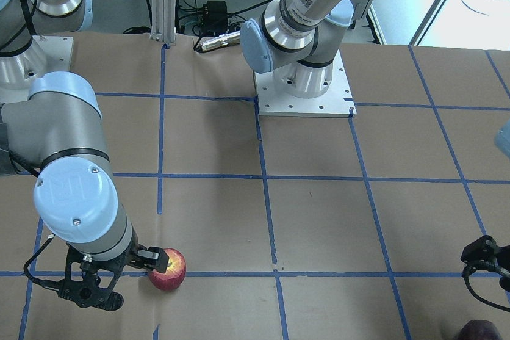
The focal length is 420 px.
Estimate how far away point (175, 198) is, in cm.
94.3
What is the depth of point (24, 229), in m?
0.889
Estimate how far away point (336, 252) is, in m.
0.898
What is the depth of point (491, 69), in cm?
120.7
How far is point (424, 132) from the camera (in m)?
1.081
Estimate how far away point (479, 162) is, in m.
1.034
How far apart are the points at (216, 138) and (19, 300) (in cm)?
56.5
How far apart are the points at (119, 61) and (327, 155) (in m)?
0.602
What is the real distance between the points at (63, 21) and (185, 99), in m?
0.336
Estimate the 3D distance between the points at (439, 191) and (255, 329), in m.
0.558
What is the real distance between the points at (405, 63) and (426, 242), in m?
0.570
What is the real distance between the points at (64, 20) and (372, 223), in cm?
81.2
